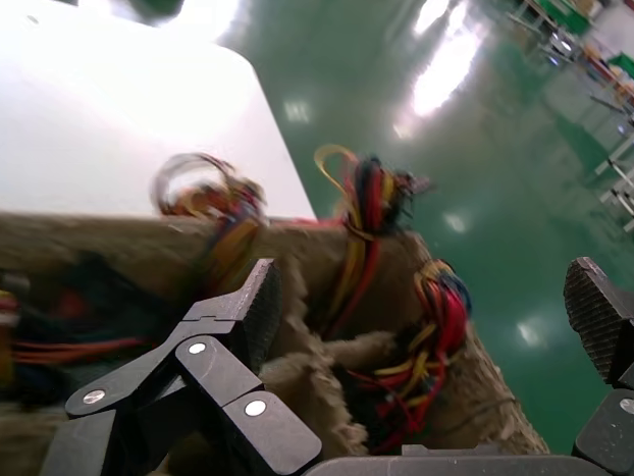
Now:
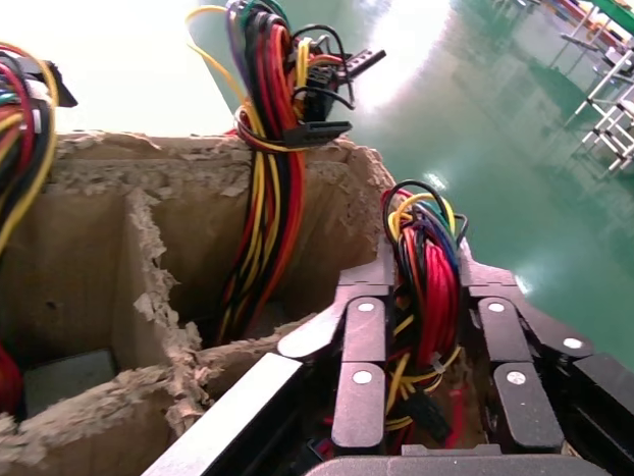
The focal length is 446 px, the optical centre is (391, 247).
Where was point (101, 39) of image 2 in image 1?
[201, 97]
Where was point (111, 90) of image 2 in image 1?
[207, 140]
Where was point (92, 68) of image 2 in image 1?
[194, 122]
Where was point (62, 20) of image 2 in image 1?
[175, 82]
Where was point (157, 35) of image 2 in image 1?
[242, 94]
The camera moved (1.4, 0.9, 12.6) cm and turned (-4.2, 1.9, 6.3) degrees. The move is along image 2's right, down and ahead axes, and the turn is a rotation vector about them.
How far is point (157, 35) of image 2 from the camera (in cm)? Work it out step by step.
In image 1: (242, 94)
Lens distortion: small
Without the rotation = (242, 94) rotated by (4.2, -1.9, -6.3) degrees = (203, 73)
Parallax in x = 203 − 157 = 46 px
Pixels from centre = 203 − 391 = -188 px
Depth = (focal length × move right − pixels from centre × move ahead) / parallax = (446 × 1.4 − (-188) × 12.6) / 46 = (624.4 − (-2368.8)) / 46 = 2993.2 / 46 = 65.1 cm
